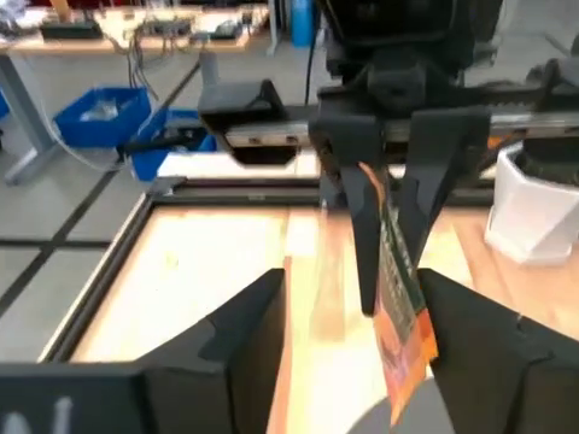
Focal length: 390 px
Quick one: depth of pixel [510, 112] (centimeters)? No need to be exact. 15
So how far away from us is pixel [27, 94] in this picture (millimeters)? 2527
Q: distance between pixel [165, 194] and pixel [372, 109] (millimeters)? 624
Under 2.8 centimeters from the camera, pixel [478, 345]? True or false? false
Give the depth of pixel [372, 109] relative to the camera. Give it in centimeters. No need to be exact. 17
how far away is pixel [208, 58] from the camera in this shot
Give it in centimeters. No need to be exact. 213
